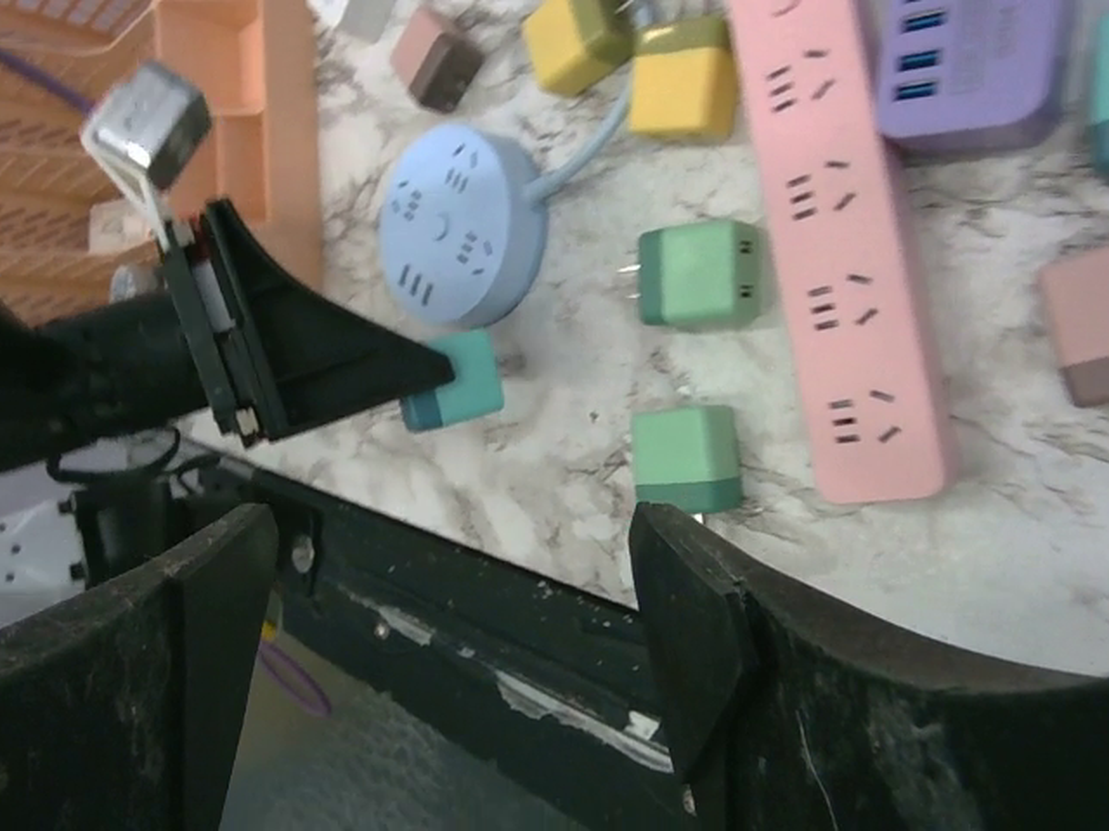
in the picture, is the pink power strip at (884, 457) down or up relative to the teal plug at (700, 272)?
Down
The round blue socket hub at (465, 229) is the destination. Which way should the teal plug at (700, 272) be pushed: left or right?
Left
For reaching the pink power strip at (884, 457), does the round blue socket hub at (465, 229) go up or down in the picture?
Down
Which side of the image would the round blue socket hub at (465, 229) move toward on its way to the pink power strip at (884, 457), the left or the right?
Right
Fingers open to 88 millimeters. Is the teal plug at (700, 272) narrow enough for them? Reply YES or NO.
YES
Is the round blue socket hub at (465, 229) closer to the camera or farther from it than the pink power strip at (884, 457)?
Farther
